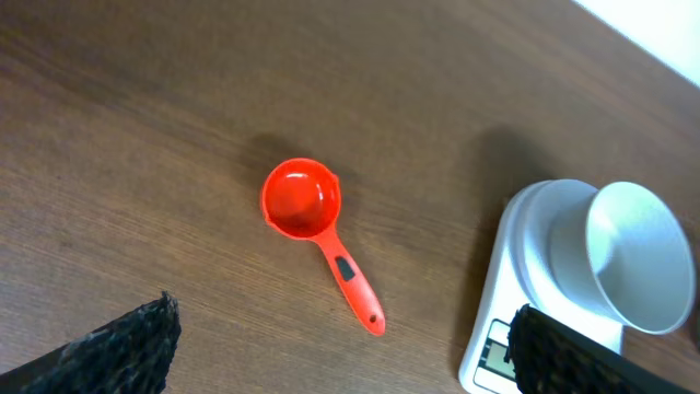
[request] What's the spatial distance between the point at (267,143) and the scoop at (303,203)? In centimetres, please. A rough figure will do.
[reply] 6 cm
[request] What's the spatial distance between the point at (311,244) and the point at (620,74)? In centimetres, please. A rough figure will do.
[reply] 50 cm
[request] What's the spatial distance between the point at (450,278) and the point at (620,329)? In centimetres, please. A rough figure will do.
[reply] 19 cm
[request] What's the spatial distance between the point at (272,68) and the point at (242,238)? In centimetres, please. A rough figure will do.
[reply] 15 cm
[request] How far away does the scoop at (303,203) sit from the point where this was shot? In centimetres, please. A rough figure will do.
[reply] 28 cm
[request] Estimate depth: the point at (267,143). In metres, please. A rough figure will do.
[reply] 0.29 m
